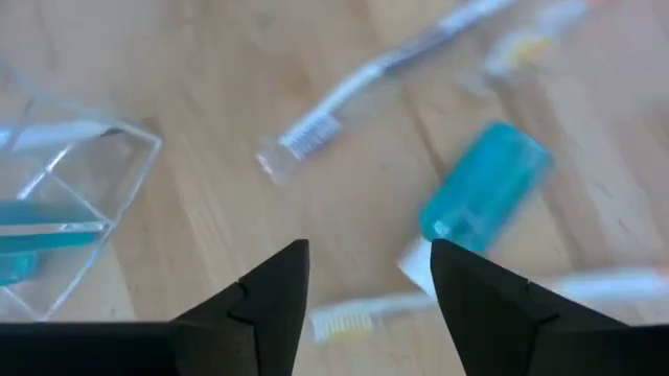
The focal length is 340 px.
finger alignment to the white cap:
3.0 cm to the right, then 4.0 cm down
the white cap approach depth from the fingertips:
5.7 cm
